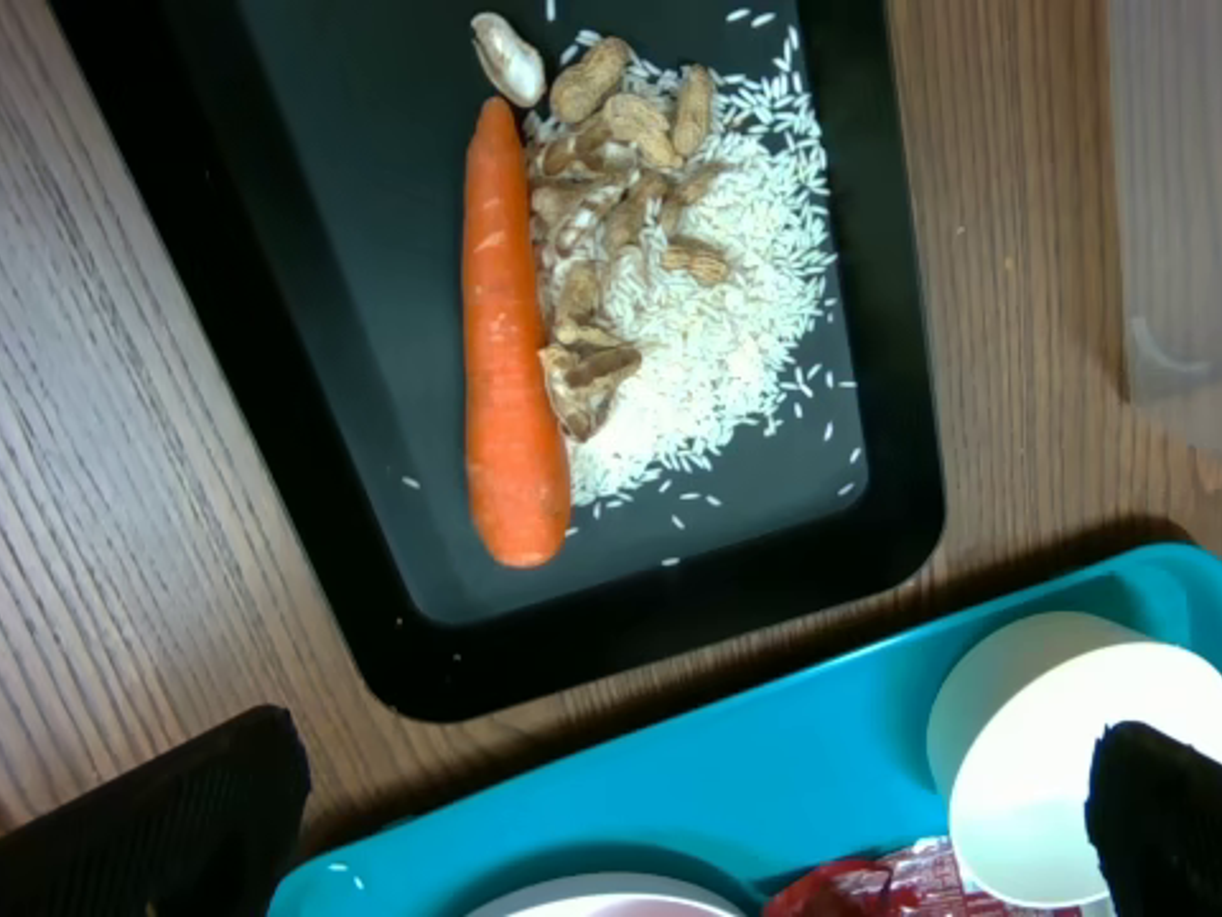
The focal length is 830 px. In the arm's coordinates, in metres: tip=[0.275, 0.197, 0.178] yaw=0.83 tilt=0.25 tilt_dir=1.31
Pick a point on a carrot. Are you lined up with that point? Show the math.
Carrot: at (512, 434)
Going straight down, the gripper lands at: (579, 395)
Offset right in the picture ≈ -0.020 m
Offset up in the picture ≈ -0.010 m
Picture right, in the arm's axes = (cos(yaw), sin(yaw)) = (cos(0.83), sin(0.83)) = (0.675, 0.738)
Picture up, in the arm's axes = (-sin(yaw), cos(yaw)) = (-0.738, 0.675)
Move = offset right × picture right + offset up × picture up = -0.020 × (0.675, 0.738) + (-0.010) × (-0.738, 0.675) = (-0.006, -0.022) m
Goal = tip + move = (0.275, 0.197) + (-0.006, -0.022) = (0.269, 0.175) m
Length of the move = √((-0.006)² + (-0.022)²) = 0.023 m
Lined up (within 0.02 m)? 0.023 ≥ 0.02, so no
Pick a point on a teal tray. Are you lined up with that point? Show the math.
Teal tray: at (775, 785)
Going straight down, the gripper lands at: (579, 395)
Offset right in the picture ≈ 0.076 m
Offset up in the picture ≈ -0.177 m
Picture right, in the arm's axes = (cos(yaw), sin(yaw)) = (cos(0.83), sin(0.83)) = (0.675, 0.738)
Picture up, in the arm's axes = (-sin(yaw), cos(yaw)) = (-0.738, 0.675)
Move = offset right × picture right + offset up × picture up = 0.076 × (0.675, 0.738) + (-0.177) × (-0.738, 0.675) = (0.182, -0.063) m
Goal = tip + move = (0.275, 0.197) + (0.182, -0.063) = (0.457, 0.134) m
Length of the move = √(0.182² + (-0.063)²) = 0.193 m
Lined up (within 0.02 m)? 0.193 ≥ 0.02, so no
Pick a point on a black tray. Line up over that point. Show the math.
Black tray: at (286, 103)
Going straight down, the gripper lands at: (579, 395)
Offset right in the picture ≈ -0.074 m
Offset up in the picture ≈ 0.080 m
Picture right, in the arm's axes = (cos(yaw), sin(yaw)) = (cos(0.83), sin(0.83)) = (0.675, 0.738)
Picture up, in the arm's axes = (-sin(yaw), cos(yaw)) = (-0.738, 0.675)
Move = offset right × picture right + offset up × picture up = -0.074 × (0.675, 0.738) + 0.080 × (-0.738, 0.675) = (-0.109, -0.001) m
Goal = tip + move = (0.275, 0.197) + (-0.109, -0.001) = (0.166, 0.196) m
Length of the move = √((-0.109)² + (-0.001)²) = 0.109 m
Lined up before the move (within 0.02 m)? 0.109 ≥ 0.02, so no
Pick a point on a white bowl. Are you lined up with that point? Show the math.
White bowl: at (1067, 676)
Going straight down, the gripper lands at: (579, 395)
Offset right in the picture ≈ 0.167 m
Offset up in the picture ≈ -0.106 m
Picture right, in the arm's axes = (cos(yaw), sin(yaw)) = (cos(0.83), sin(0.83)) = (0.675, 0.738)
Picture up, in the arm's axes = (-sin(yaw), cos(yaw)) = (-0.738, 0.675)
Move = offset right × picture right + offset up × picture up = 0.167 × (0.675, 0.738) + (-0.106) × (-0.738, 0.675) = (0.191, 0.052) m
Goal = tip + move = (0.275, 0.197) + (0.191, 0.052) = (0.466, 0.249) m
Length of the move = √(0.191² + 0.052²) = 0.198 m
Lined up (within 0.02 m)? 0.198 ≥ 0.02, so no
